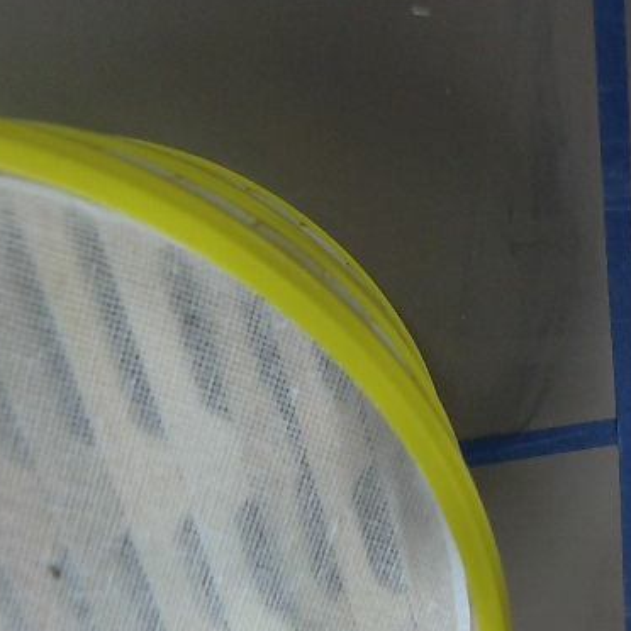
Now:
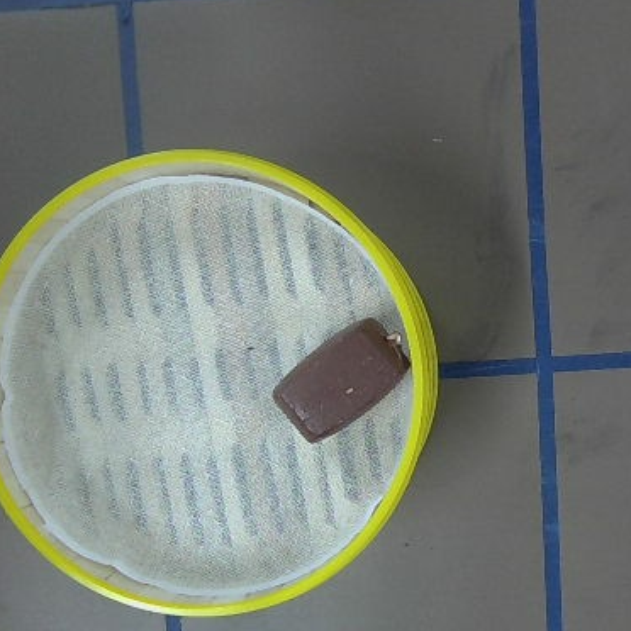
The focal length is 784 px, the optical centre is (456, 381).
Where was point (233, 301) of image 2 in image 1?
[13, 446]
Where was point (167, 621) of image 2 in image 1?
out of view
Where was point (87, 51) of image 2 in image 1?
out of view
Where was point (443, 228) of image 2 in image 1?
[444, 194]
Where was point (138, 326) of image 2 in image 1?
out of view
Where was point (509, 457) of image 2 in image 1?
[573, 583]
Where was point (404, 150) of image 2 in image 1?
[359, 38]
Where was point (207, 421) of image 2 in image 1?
out of view
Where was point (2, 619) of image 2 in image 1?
out of view
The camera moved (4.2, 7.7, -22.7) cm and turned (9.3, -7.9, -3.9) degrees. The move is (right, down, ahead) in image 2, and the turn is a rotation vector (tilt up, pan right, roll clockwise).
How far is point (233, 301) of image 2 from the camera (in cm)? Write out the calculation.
In image 1: (13, 446)
Lens distortion: small
Corrected for the turn = (13, 446) rotated by (-9.3, 7.9, 3.9) degrees = (131, 543)
Parallax in y = 543 - 301 = 242 px
Pixels from centre = 543 - 381 = 162 px
Depth = (focal length * move down - pixels from centre * move ahead) / parallax = (784 * 7.7 - 162 * (-22.7)) / 242 = (6036.8 - (-3677.4)) / 242 = 9714.2 / 242 = 40.1 cm
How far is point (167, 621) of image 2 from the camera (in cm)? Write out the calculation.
In image 1: out of view, so can't triangulate
Depth: about 50.3 cm
